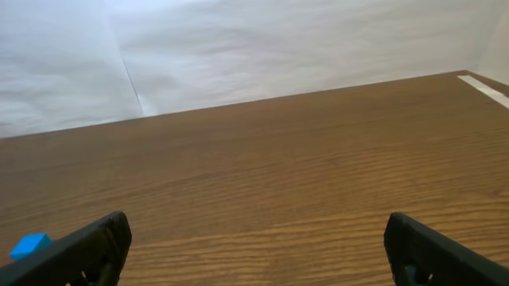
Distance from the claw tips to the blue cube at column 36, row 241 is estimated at 33.9 centimetres.
